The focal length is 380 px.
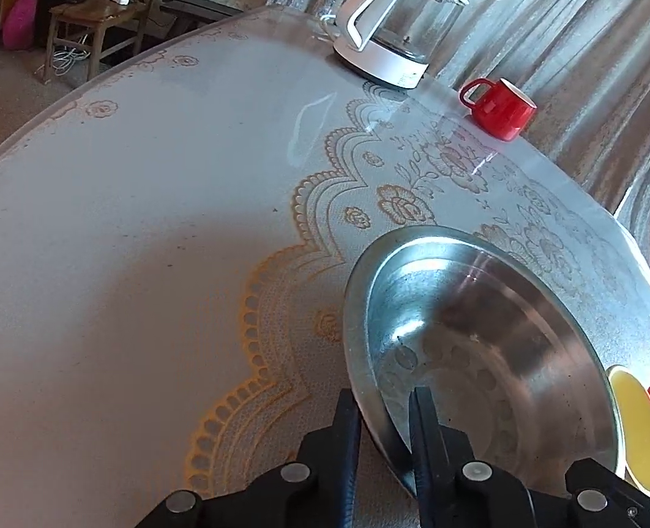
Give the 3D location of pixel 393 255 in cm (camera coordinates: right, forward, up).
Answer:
(3.0, 16.1, 0.4)

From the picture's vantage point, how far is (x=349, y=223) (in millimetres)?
255

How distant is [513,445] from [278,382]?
5.31 inches

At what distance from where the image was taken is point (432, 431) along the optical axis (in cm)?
9.4

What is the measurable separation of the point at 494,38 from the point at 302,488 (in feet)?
5.899

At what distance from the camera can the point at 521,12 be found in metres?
1.200

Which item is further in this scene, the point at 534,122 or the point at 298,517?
the point at 534,122

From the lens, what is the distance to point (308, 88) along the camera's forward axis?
36.9 cm

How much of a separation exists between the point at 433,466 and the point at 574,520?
0.038 m

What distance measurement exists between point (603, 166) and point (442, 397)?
1.762 meters

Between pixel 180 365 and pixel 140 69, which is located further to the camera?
pixel 140 69

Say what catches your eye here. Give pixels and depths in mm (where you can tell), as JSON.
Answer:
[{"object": "white glass kettle", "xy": [392, 32]}, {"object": "red mug", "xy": [499, 109], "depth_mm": 523}, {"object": "large steel bowl", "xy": [484, 350], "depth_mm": 202}, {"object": "yellow bowl", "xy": [637, 436], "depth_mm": 214}]

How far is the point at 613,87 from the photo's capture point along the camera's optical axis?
1.183 m

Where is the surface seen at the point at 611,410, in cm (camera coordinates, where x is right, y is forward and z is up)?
(16.2, 15.6, -8.2)

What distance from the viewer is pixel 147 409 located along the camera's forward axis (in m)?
0.133

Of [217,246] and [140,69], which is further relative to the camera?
[140,69]

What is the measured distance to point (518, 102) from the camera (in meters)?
0.504

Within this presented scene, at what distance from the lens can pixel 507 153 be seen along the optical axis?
0.534 m
